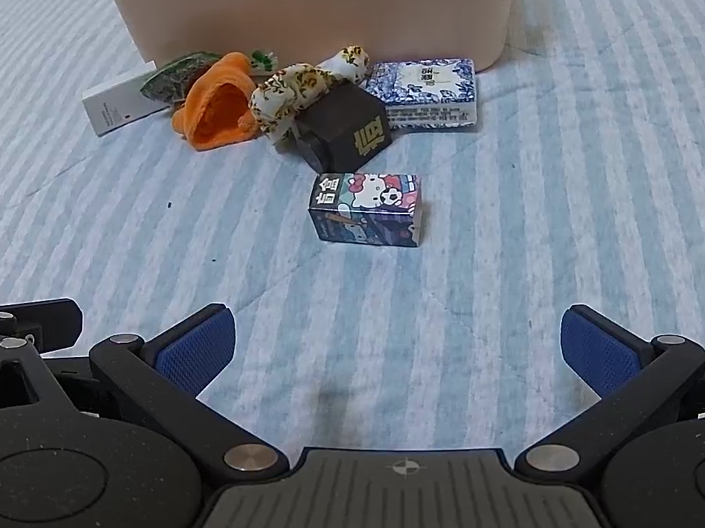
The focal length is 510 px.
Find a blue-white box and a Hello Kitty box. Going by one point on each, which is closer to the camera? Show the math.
Blue-white box: pixel (428, 94), depth ≈ 27.6 cm
Hello Kitty box: pixel (367, 206), depth ≈ 22.9 cm
Compare the depths: 22.9 < 27.6
Closer: Hello Kitty box
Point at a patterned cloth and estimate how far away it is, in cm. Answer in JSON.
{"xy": [298, 91], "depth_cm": 26.0}
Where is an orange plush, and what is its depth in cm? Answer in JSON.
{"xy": [220, 112], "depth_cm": 29.7}
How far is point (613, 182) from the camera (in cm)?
25.9
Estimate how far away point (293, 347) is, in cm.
21.4
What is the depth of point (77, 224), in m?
0.265
